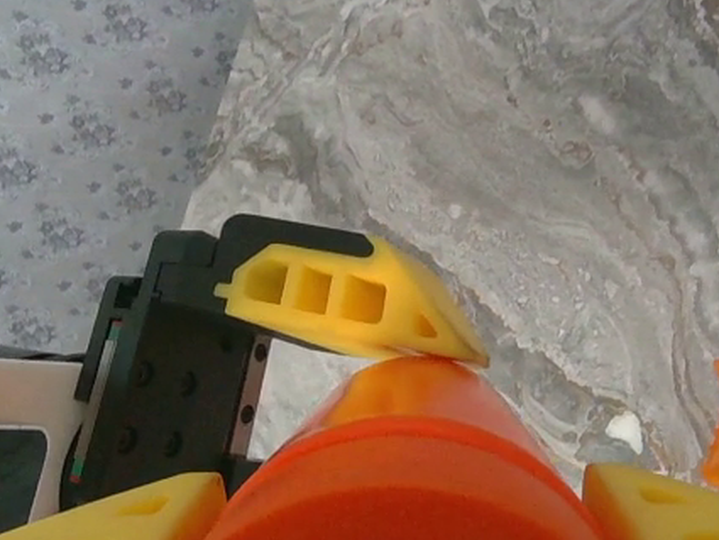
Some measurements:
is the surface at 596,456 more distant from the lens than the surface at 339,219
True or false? False.
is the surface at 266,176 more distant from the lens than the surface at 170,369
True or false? True.
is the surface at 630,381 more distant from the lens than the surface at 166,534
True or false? True.
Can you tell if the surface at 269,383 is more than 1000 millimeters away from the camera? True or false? False.
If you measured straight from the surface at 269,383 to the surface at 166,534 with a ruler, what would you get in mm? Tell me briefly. distance from the surface at 269,383 to the surface at 166,534 is roughly 505 millimeters
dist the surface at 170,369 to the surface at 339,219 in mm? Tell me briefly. The Euclidean distance from the surface at 170,369 to the surface at 339,219 measures 359 millimeters.
